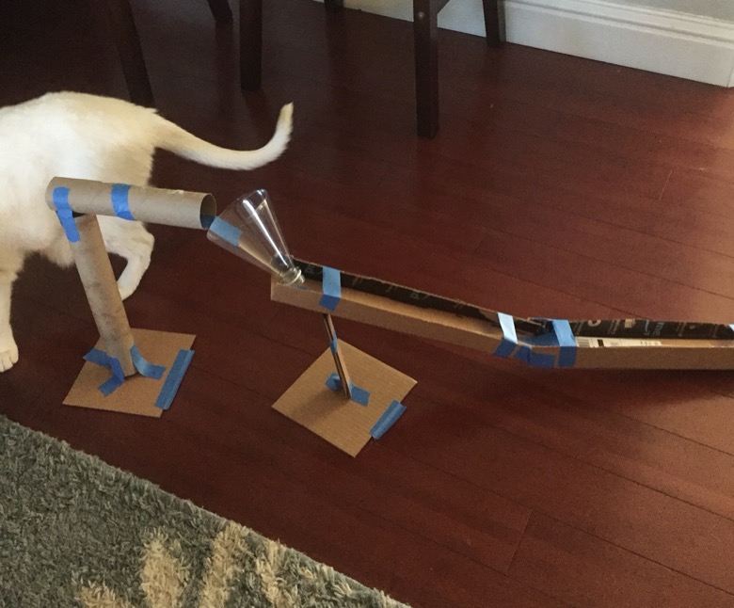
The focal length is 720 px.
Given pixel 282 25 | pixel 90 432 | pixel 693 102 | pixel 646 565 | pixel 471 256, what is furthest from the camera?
pixel 282 25

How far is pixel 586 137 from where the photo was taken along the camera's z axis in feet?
5.90

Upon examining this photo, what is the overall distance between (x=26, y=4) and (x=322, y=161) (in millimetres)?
1338

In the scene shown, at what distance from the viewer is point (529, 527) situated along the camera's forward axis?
43.8 inches

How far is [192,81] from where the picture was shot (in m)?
2.04

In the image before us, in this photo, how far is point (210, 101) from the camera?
1.97 meters

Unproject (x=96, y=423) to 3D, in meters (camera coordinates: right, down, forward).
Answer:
(-0.48, 0.21, 1.27)

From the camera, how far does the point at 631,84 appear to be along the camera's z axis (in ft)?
6.37

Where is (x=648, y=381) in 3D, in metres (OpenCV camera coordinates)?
(0.51, 0.14, 1.29)

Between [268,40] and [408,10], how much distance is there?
1.44ft

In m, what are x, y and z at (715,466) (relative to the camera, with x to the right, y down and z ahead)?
(0.57, 0.27, 1.17)

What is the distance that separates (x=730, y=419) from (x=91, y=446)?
1.10 meters

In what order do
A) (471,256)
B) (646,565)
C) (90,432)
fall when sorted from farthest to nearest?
(471,256)
(90,432)
(646,565)

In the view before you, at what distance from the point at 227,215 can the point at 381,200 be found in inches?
28.1

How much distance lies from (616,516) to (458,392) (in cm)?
33

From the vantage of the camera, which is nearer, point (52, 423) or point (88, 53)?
point (52, 423)

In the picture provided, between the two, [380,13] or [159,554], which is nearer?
[159,554]

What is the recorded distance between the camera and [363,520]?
3.71ft

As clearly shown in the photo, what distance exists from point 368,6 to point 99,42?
2.75ft

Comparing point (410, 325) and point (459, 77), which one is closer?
point (410, 325)

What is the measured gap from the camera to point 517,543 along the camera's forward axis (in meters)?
1.10

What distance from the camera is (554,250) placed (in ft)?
5.03

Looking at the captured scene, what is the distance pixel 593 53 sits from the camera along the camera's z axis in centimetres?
201
